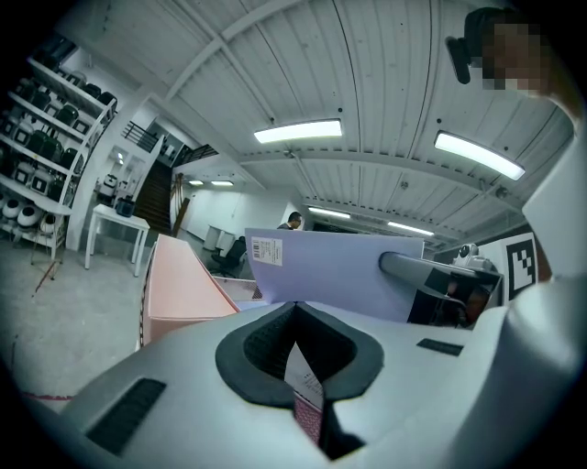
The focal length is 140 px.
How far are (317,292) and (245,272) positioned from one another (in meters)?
3.223

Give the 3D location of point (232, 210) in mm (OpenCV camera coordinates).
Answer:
(-1984, -777, 4188)

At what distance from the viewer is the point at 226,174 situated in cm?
411.0

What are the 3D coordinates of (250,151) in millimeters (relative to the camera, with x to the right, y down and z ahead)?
(-973, -1855, 2751)

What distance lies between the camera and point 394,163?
1627 mm

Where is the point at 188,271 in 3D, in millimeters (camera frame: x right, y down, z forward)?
(-114, 40, 125)

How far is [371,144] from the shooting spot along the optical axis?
1.651 meters

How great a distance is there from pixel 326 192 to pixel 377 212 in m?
1.514

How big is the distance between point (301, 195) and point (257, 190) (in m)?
1.360

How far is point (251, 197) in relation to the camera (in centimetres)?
406.9

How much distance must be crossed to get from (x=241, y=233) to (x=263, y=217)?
80.7 cm

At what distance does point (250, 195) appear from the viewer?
4102 millimetres

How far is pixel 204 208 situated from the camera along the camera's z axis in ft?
15.335

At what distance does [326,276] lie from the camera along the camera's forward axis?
0.614ft

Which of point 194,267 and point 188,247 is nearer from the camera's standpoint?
point 194,267

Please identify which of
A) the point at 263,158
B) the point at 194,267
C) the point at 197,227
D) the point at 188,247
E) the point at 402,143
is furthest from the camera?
the point at 197,227

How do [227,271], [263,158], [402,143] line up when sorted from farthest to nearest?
[227,271] → [263,158] → [402,143]

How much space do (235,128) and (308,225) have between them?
3661mm

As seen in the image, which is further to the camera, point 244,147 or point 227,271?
point 227,271

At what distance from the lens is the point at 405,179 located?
77.22 inches

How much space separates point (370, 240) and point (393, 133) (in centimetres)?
210.4

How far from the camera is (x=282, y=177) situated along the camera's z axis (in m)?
3.507

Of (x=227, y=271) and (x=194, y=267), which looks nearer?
(x=194, y=267)
